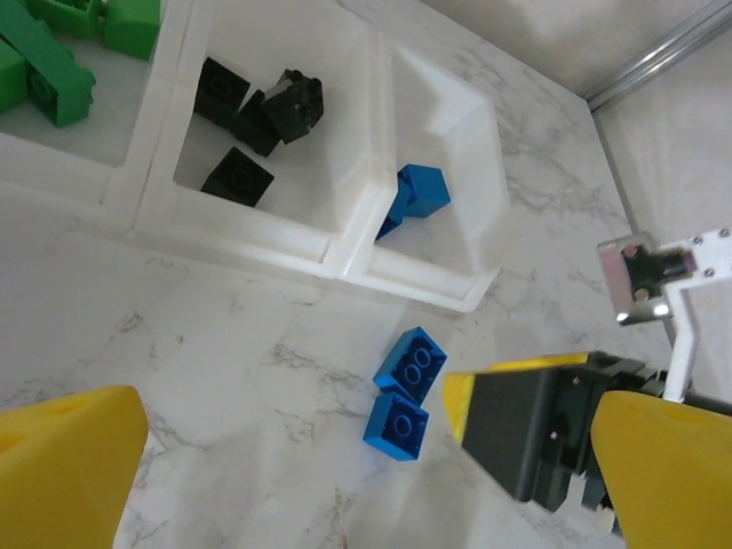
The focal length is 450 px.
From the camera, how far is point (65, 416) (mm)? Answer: Estimated at 76 mm.
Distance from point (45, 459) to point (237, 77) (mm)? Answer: roughly 285 mm
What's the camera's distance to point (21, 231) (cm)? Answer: Roughly 22.4 cm.
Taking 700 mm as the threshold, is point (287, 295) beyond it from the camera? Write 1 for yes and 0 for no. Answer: 0
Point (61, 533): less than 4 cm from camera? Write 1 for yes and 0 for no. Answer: 0
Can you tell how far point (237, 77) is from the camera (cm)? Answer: That's 30.1 cm.
